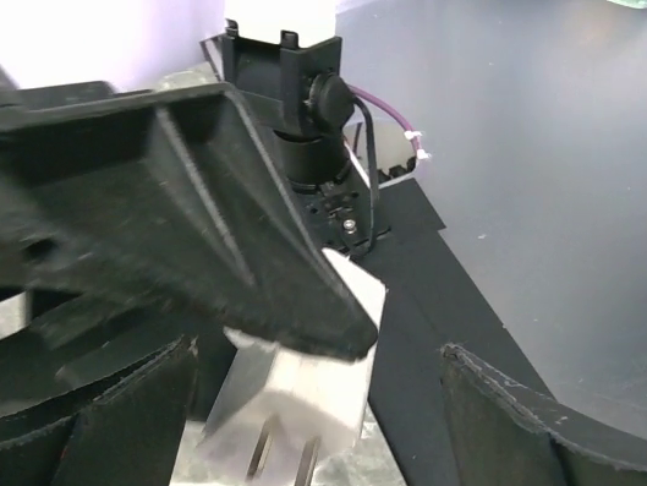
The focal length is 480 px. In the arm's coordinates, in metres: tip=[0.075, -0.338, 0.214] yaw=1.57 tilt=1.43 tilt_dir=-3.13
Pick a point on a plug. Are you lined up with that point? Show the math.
Plug: pixel (299, 391)
Where the gripper would land if lowered straight down: (316, 353)
Offset right in the image ≈ 0.000 m
Offset up in the image ≈ -0.022 m
Image right, in the arm's axes = (cos(yaw), sin(yaw)) = (cos(1.57), sin(1.57)) = (0.001, 1.000)
Image up, in the arm's axes = (-sin(yaw), cos(yaw)) = (-1.000, 0.001)
Move = offset right × image right + offset up × image up = 0.000 × (0.001, 1.000) + (-0.022) × (-1.000, 0.001) = (0.022, 0.000) m
Goal = tip + move = (0.075, -0.338) + (0.022, 0.000) = (0.097, -0.338) m
Length of the move = √(0.022² + 0.000²) = 0.022 m
Lined up (within 0.02 m)? 0.022 ≥ 0.02, so no
